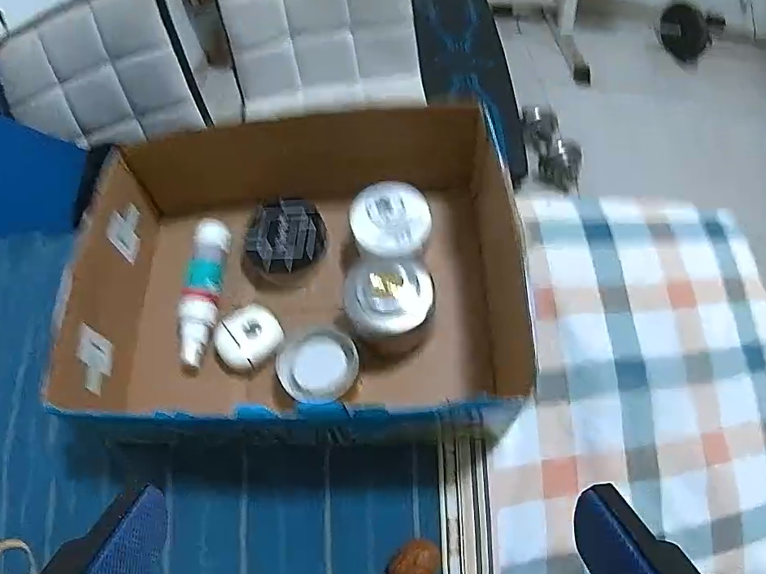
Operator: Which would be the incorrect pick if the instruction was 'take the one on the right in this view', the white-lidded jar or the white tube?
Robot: the white tube
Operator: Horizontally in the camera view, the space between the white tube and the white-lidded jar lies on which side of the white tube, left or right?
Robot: right
